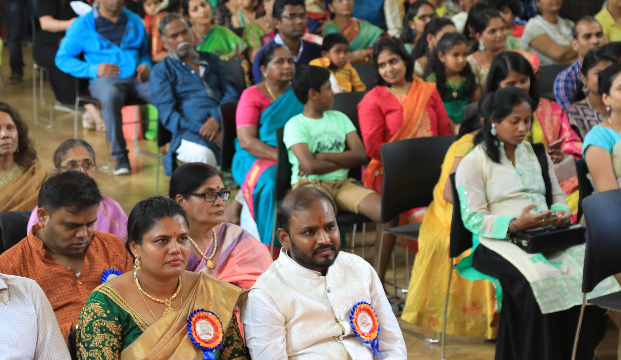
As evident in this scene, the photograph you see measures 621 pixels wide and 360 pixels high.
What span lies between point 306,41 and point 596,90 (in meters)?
2.12

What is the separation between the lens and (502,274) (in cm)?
358

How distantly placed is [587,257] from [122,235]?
1693 mm

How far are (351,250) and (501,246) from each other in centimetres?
168

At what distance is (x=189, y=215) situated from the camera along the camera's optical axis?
302 cm

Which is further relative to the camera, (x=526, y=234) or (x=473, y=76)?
(x=473, y=76)

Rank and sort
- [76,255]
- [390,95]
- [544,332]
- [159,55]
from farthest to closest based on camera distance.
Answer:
[159,55]
[390,95]
[544,332]
[76,255]

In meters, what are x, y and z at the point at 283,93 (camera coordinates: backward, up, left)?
(-5.16, 0.48, 0.15)

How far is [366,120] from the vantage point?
488cm

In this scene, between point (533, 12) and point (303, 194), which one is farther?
point (533, 12)

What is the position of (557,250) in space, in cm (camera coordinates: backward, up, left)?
(-365, -28, -98)

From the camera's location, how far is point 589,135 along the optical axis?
400 centimetres

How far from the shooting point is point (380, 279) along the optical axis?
11.9 feet

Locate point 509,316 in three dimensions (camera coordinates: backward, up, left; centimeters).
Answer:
(-357, -53, -77)

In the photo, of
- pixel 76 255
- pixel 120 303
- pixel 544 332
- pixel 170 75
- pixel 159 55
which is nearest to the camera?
pixel 120 303

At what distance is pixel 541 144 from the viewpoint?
3.82m

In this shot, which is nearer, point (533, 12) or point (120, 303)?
point (120, 303)

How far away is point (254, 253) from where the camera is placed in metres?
3.06

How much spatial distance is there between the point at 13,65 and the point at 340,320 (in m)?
7.15

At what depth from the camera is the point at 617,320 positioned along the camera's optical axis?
3.75m

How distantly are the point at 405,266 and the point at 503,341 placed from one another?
150 centimetres

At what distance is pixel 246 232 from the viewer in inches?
123

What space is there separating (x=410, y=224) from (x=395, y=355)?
1787 millimetres
